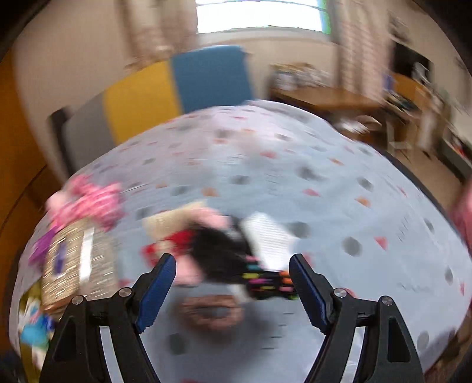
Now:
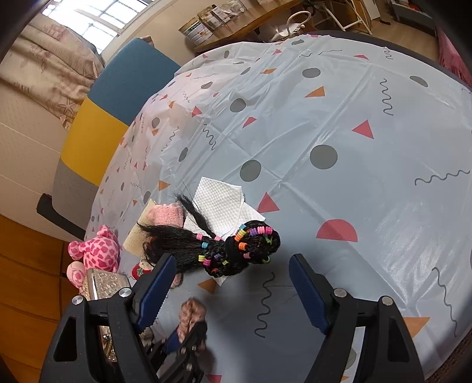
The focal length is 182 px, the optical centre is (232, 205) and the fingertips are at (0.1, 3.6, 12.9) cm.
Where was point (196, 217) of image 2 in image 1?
[243, 239]
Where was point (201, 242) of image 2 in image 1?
[247, 262]
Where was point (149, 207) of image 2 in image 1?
[199, 205]
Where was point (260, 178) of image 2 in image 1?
[307, 240]
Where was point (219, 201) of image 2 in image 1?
[270, 239]
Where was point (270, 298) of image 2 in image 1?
[285, 327]
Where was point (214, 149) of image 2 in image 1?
[273, 195]
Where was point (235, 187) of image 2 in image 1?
[288, 236]
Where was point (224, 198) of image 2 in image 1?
[275, 239]
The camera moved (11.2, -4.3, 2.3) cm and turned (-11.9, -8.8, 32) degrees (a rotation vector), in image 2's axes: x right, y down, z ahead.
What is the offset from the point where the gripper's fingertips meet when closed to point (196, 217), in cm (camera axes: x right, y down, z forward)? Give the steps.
Match in image 1: (243, 239)
Lens distortion: small
Without the rotation = (243, 239) rotated by (11.9, 8.8, -32) degrees = (276, 184)
Parallax in x = 276 - 196 = 80 px
Pixels from centre = 276 - 232 = 44 px
Depth = (focal length * move right - pixels from centre * move ahead) / parallax = (182 * 11.2 - 44 * 2.3) / 80 = (2038.4 - 101.2) / 80 = 1937.2 / 80 = 24.2 cm
Right of the camera = (x - centre x) * depth / focal length = (196 - 232) * 24.2 / 182 = -4.8 cm
Down from the camera = (y - centre y) * depth / focal length = (217 - 205) * 24.2 / 182 = 1.6 cm
From the fingertips = (right, down, depth) - fingertips = (-4.8, 1.6, 24.2) - (0.1, 3.6, 12.9) = (-4.9, -2.0, 11.3) cm
Is that point where the fingertips would close? no
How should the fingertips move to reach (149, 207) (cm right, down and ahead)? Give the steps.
Match in image 1: (199, 205)
Lens distortion: too large to triangulate
Estimated depth ~ 27.0 cm
Right of the camera ~ -13.2 cm
Down from the camera ~ 0.2 cm
From the fingertips = (right, down, depth) - fingertips = (-13.2, 0.2, 27.0) - (0.1, 3.6, 12.9) = (-13.3, -3.4, 14.1) cm
Is that point where the fingertips would close? no
